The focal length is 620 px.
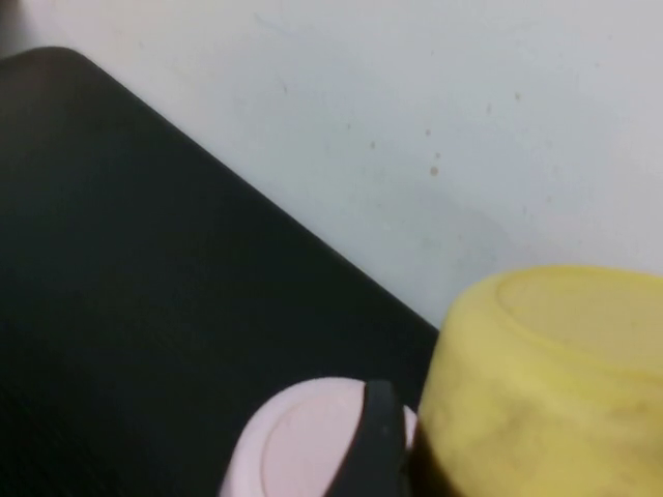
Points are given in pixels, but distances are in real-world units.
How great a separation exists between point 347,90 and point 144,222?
17.6 cm

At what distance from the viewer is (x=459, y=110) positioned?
1.015 feet

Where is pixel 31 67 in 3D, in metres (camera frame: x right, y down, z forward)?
(-0.255, -0.165, 0.553)

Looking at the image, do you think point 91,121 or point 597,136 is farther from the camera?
point 91,121

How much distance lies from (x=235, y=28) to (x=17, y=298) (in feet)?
0.706

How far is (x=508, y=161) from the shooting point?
1.002ft

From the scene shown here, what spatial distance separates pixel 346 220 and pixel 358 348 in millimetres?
87

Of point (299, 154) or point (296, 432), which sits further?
point (299, 154)

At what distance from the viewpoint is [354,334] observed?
39.5 centimetres

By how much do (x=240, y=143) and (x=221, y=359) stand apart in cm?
16.8

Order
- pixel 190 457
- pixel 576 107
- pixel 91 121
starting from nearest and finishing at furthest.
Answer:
pixel 576 107 < pixel 190 457 < pixel 91 121

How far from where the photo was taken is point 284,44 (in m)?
0.372

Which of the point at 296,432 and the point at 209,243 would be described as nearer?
the point at 296,432

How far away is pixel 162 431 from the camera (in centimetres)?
33.8

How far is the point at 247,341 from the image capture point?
383mm

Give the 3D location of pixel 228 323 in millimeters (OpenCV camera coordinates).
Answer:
(-59, 42, 390)

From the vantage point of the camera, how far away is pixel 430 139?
1.087 ft

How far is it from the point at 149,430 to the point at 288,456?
19.1 centimetres

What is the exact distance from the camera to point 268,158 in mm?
444

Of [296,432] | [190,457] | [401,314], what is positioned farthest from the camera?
[401,314]

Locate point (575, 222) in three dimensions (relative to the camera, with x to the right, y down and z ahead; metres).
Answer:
(0.119, -0.016, 0.297)

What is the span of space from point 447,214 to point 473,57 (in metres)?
0.092

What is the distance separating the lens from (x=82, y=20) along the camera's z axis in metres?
0.525
